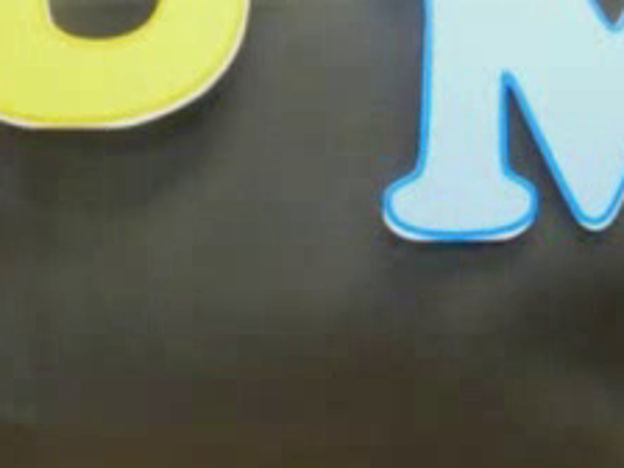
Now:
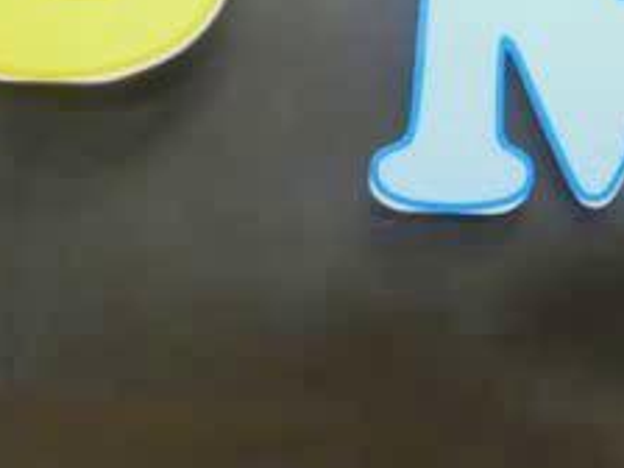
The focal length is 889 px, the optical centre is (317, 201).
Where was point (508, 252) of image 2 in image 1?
[515, 274]
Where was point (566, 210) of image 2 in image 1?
[569, 233]
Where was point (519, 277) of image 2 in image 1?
[527, 297]
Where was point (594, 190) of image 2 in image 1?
[594, 214]
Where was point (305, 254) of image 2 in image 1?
[322, 284]
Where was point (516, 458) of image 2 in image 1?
[528, 466]
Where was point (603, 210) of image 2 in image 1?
[603, 232]
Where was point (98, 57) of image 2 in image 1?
[120, 103]
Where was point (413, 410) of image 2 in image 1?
[430, 428]
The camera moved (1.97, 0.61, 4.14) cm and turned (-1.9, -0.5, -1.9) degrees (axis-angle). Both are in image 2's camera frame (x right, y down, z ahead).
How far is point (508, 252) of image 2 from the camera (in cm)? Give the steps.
Same point in image 1: (515, 274)
Lens distortion: too large to triangulate
Depth by eye ~ 76.0 cm
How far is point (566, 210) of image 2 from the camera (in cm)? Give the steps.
Same point in image 1: (569, 233)
Lens distortion: too large to triangulate
Depth by eye ~ 75.7 cm
